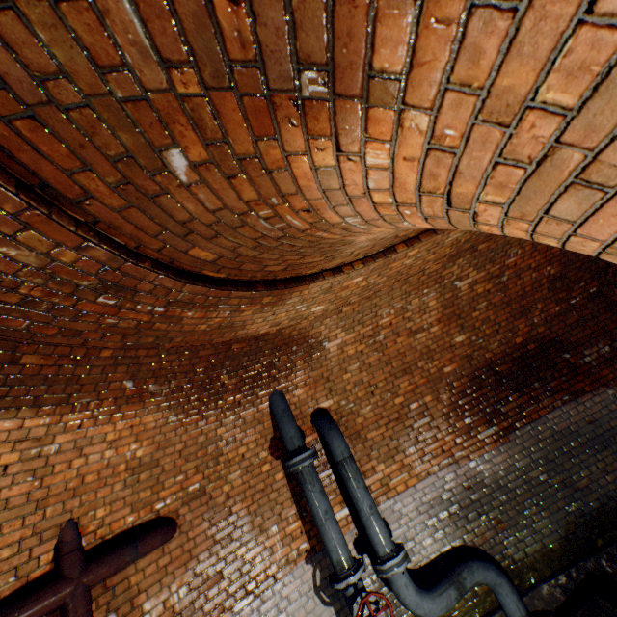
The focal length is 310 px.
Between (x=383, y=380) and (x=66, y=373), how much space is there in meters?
3.92

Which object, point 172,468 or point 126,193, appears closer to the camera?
point 126,193

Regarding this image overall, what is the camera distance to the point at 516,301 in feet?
16.2

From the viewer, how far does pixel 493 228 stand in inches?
45.2

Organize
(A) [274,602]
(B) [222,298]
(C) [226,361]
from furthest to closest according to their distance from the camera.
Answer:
(A) [274,602] > (C) [226,361] > (B) [222,298]

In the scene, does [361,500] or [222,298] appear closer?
[222,298]

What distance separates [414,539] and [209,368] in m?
3.76

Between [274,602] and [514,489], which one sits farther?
[514,489]

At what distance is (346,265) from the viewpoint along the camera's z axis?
9.57 feet

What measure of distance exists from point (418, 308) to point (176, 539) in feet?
13.6

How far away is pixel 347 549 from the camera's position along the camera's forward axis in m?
3.53

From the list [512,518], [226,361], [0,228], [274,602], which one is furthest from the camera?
[512,518]

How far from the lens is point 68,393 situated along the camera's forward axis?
239 cm

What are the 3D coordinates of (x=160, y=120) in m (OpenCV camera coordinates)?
(-0.48, -0.61, 1.00)

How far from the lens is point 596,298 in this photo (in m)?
5.14

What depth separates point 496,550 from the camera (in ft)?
14.0

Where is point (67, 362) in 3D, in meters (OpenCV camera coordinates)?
(-1.73, 0.38, 2.21)

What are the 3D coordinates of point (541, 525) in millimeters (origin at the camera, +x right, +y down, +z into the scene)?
(3272, 3055, 4336)

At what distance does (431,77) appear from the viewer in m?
0.72

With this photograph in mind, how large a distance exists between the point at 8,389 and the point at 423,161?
274 cm

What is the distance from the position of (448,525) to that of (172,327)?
15.4ft

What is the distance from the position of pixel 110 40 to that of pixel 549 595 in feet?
21.4

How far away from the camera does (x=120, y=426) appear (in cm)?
294
